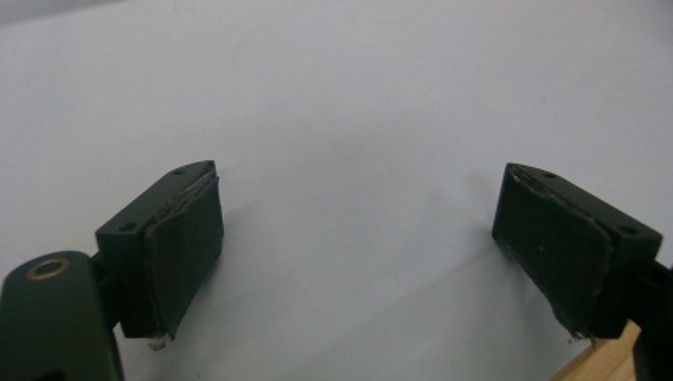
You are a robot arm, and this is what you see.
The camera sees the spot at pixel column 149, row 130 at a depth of 13 cm.
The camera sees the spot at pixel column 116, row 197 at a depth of 11 cm.
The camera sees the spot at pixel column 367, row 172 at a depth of 12 cm.
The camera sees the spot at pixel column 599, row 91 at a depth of 14 cm.
